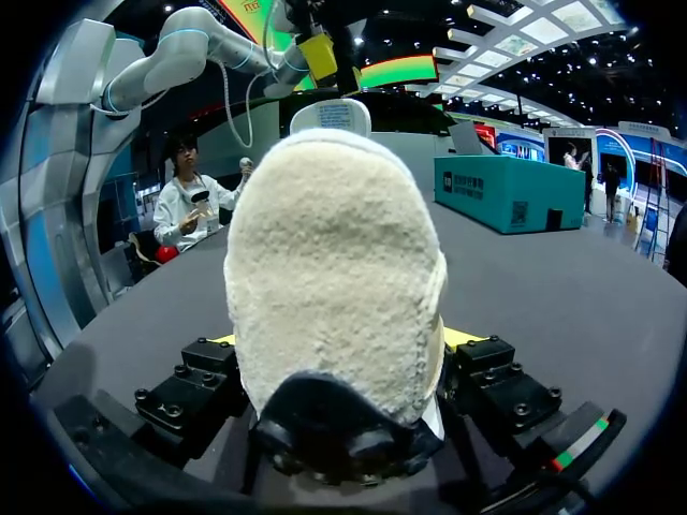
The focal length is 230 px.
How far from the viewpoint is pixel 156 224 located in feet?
3.27

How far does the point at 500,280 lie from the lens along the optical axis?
8.13 inches

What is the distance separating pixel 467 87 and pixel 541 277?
242.54 inches

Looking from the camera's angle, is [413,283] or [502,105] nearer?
[413,283]

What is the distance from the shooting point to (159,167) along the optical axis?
7.644ft

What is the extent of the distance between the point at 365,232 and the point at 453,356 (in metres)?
0.06

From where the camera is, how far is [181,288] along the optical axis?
0.23 meters

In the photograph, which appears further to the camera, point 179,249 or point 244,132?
point 244,132

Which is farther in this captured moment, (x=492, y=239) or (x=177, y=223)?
(x=177, y=223)

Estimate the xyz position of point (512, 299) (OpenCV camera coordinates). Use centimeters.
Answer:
(15.6, 5.0, 17.0)

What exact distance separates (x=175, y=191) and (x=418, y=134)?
240.6 centimetres

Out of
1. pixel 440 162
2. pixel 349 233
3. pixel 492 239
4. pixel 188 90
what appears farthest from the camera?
pixel 188 90

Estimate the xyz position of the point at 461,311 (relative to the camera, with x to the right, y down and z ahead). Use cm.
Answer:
(9.6, 5.5, 17.1)

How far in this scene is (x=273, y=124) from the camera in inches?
89.65

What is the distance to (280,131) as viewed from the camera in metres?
2.31

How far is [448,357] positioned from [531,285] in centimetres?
18.8

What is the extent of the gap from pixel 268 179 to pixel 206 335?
168mm

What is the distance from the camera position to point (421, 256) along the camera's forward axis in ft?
0.19

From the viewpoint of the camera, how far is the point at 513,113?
4.01 m

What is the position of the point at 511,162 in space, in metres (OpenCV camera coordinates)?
(0.275, -0.142, 0.292)

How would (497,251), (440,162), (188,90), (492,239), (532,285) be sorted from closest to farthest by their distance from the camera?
(532,285) < (497,251) < (492,239) < (440,162) < (188,90)

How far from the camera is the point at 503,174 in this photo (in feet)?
1.02

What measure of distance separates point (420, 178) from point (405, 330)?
104.67 inches
